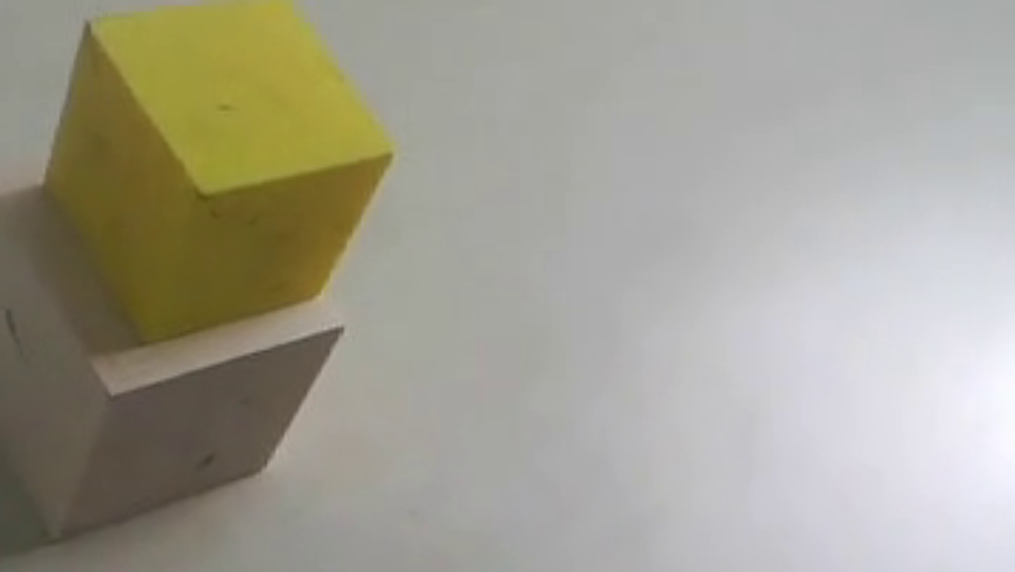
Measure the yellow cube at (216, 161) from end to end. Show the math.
Actual size ≈ 8.7 cm
Opposite edges: (125, 18), (304, 299)
Size in the image = √((304 - 125)² + (299 - 18)²) = 333 px
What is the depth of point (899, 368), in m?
0.60
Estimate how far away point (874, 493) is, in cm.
54.8
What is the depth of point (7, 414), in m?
0.41
